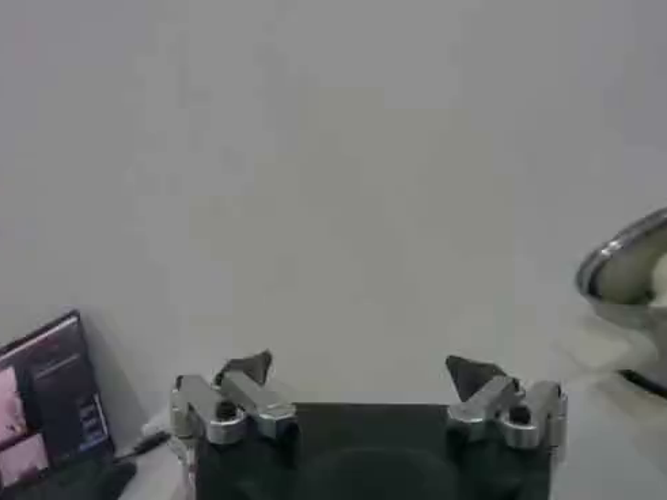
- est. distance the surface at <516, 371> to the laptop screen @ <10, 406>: 0.90 m
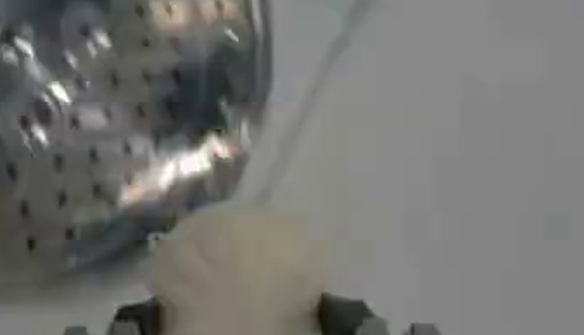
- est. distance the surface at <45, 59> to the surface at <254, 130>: 0.14 m
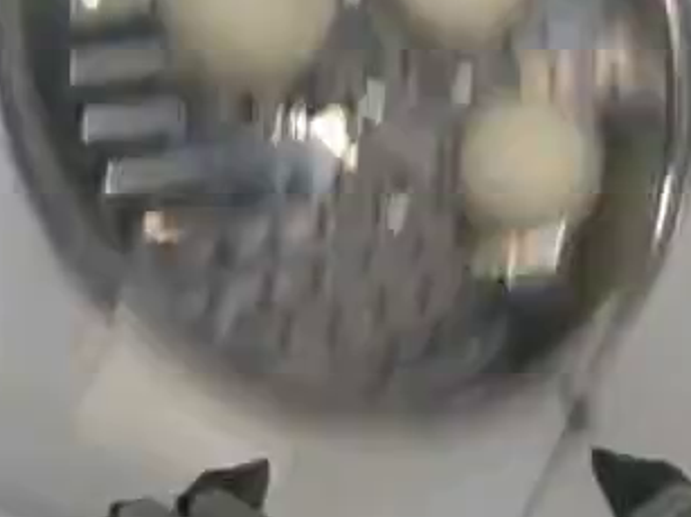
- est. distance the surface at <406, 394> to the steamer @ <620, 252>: 0.12 m
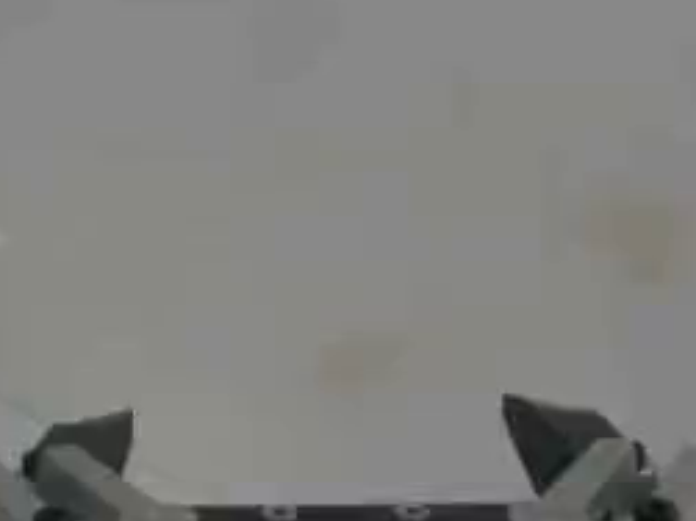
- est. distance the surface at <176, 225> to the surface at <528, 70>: 0.28 m
